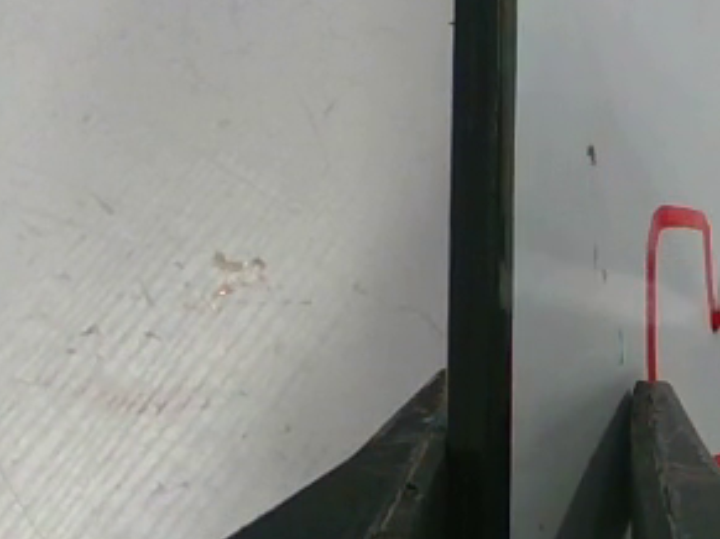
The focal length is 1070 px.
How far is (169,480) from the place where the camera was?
13.26 inches

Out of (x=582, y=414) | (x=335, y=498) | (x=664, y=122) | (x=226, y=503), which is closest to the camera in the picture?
(x=335, y=498)

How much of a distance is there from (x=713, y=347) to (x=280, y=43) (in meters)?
0.21

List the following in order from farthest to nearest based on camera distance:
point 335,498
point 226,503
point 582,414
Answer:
point 226,503
point 582,414
point 335,498

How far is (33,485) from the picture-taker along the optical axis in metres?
0.33

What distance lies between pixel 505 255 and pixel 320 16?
253mm

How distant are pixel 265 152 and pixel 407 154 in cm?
4.4

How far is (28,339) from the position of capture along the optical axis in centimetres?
33.7

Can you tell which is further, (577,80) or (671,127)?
(671,127)

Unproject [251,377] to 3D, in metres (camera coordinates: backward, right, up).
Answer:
(-0.342, -0.031, -0.033)

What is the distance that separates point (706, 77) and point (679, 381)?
55 millimetres

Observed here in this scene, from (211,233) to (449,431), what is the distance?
0.770 ft

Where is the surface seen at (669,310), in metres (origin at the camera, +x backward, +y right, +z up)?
(-0.157, 0.047, -0.006)

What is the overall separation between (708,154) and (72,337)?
0.22 meters

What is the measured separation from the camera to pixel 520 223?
0.12 m

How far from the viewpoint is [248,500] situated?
1.109 feet

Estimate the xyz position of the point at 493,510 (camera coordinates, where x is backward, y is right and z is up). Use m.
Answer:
(-0.113, 0.014, -0.026)

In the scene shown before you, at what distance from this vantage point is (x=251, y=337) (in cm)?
34.3

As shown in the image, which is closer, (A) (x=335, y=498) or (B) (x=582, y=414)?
(A) (x=335, y=498)

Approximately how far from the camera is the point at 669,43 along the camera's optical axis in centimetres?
16.4

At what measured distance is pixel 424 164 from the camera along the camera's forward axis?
13.91 inches

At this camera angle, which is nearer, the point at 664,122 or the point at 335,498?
the point at 335,498

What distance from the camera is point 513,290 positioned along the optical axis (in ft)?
0.38
